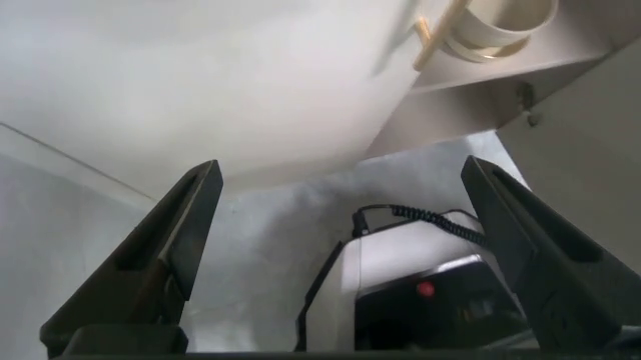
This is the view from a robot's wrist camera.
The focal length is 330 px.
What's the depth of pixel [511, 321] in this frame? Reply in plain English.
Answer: From the lens, pixel [511, 321] is about 49.5 cm away.
